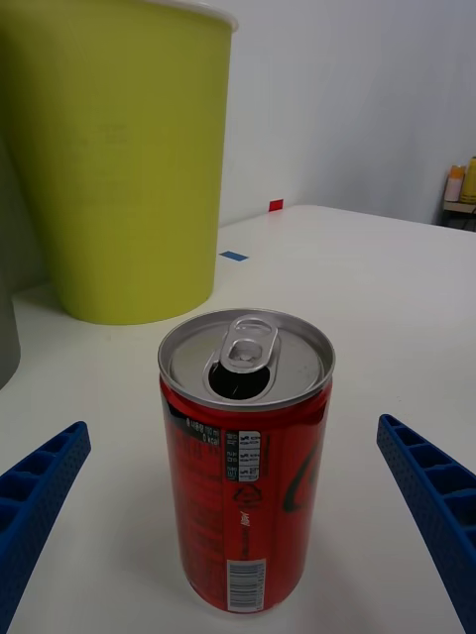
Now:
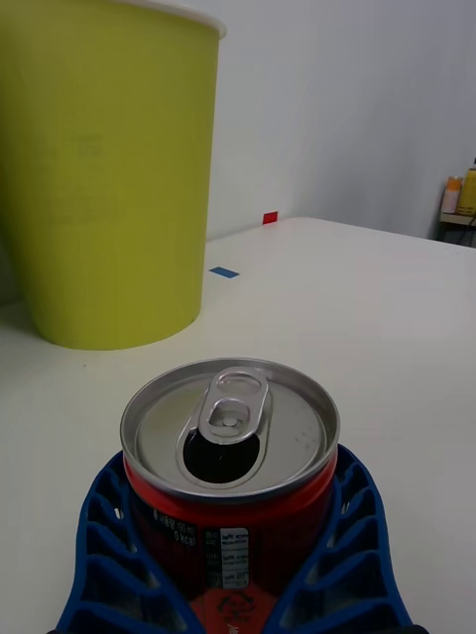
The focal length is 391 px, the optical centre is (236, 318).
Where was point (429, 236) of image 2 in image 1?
[433, 222]
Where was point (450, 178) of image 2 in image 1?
[453, 167]
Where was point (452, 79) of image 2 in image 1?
[456, 67]
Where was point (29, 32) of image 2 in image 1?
[64, 31]
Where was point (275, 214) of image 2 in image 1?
[280, 202]
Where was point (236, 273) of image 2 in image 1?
[245, 257]
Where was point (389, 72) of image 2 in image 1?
[392, 61]
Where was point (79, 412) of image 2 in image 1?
[108, 376]
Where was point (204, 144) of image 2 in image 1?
[218, 131]
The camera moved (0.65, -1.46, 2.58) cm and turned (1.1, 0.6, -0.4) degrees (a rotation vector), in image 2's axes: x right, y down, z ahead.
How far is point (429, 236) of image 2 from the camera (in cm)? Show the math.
Same point in image 1: (433, 222)
Lens distortion: small
With the camera's turn undone = (433, 222) rotated by (-1.1, -0.6, 0.4) degrees = (428, 232)
Shift in y = 232 - 236 = -4 px, too small to triangulate
Depth by eye: about 144.9 cm
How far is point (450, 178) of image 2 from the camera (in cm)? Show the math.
Same point in image 1: (453, 167)
Lens distortion: small
With the camera's turn undone = (453, 167) rotated by (-1.1, -0.6, 0.4) degrees = (447, 178)
Shift in x = 447 - 450 = -3 px, too small to triangulate
Depth by eye: about 141.4 cm
